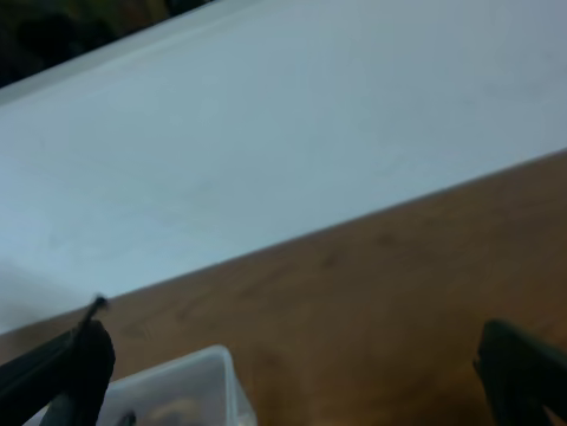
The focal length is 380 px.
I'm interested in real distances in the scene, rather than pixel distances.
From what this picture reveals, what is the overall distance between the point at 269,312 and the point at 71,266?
382mm

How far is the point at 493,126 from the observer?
0.58 m

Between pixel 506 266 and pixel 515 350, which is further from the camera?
pixel 506 266

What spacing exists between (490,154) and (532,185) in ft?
0.25

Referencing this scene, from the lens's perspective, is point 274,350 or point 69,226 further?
point 69,226

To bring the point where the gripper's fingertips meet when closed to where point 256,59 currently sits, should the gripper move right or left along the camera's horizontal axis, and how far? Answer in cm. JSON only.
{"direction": "left", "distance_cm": 3.7}

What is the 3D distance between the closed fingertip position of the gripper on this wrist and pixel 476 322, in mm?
385

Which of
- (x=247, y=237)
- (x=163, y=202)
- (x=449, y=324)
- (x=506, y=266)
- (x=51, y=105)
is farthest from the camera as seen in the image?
(x=247, y=237)

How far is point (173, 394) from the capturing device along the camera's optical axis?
0.39 m

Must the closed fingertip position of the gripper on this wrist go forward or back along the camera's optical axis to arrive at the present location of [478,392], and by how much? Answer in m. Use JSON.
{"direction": "forward", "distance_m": 0.252}

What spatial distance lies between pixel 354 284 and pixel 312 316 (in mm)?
74

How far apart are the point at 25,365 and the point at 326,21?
51.3cm

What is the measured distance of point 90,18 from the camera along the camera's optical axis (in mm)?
617

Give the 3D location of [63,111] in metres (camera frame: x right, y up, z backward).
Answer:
(-0.308, 0.142, -0.539)

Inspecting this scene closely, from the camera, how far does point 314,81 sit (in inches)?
20.88

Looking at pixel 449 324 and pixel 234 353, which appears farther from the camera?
pixel 234 353

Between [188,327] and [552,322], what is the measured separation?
1.509 ft

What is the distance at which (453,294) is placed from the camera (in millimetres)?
452

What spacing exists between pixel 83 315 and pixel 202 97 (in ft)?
1.51

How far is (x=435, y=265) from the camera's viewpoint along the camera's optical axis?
1.643 feet

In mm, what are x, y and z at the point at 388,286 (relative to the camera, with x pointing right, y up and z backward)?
(137, -96, -498)

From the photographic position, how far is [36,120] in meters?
0.55

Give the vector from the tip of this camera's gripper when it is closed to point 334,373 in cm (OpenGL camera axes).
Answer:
(5.5, -14.1, -32.4)

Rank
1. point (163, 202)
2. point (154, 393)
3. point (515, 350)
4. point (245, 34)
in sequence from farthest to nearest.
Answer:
point (163, 202) → point (245, 34) → point (154, 393) → point (515, 350)

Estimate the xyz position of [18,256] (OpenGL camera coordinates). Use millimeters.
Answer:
(-455, -74, -662)

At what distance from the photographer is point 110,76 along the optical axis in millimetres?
517

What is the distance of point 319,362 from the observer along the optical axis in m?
0.44
